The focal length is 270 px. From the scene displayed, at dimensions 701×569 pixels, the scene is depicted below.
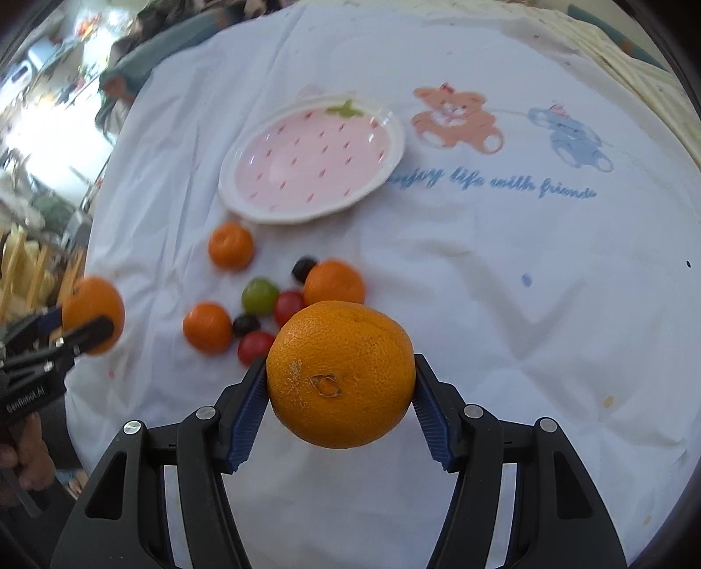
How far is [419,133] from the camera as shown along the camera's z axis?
9.54 inches

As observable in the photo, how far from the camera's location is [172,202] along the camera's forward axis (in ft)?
0.907

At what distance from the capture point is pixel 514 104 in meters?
0.232

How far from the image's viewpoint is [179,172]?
0.292 m

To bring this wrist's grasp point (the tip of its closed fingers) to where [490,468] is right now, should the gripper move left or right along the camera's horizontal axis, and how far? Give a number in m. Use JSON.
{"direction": "right", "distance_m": 0.036}

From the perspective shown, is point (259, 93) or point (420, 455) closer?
point (420, 455)

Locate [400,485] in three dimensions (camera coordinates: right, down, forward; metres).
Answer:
(0.040, 0.129, 0.143)

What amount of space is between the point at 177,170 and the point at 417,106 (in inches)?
12.59

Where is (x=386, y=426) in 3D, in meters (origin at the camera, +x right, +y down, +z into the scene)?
(0.018, 0.051, 0.092)

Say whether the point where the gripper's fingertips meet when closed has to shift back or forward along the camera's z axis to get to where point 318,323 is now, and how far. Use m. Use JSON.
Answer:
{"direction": "back", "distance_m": 0.030}

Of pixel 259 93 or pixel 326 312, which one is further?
pixel 259 93

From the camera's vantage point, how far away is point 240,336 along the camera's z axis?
0.206 meters

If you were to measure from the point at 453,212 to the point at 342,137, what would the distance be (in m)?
0.157

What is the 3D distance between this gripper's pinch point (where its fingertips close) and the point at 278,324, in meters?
0.087

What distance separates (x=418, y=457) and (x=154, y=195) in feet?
1.321

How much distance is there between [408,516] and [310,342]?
150mm

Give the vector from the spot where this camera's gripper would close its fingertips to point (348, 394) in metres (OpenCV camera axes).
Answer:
(0.002, -0.002, -0.042)

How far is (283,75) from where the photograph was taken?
1.079ft

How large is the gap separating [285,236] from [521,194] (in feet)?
0.738

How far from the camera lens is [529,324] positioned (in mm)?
164

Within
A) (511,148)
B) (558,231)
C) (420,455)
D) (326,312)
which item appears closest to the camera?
(326,312)

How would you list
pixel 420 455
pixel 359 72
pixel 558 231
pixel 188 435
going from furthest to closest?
pixel 359 72
pixel 558 231
pixel 420 455
pixel 188 435

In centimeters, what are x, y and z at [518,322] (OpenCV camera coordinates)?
(13.1, 2.3, 16.7)

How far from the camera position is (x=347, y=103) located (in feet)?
0.887

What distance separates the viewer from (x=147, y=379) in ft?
0.650

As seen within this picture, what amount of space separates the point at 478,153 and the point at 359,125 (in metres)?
0.136

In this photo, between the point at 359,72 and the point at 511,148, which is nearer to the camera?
the point at 511,148
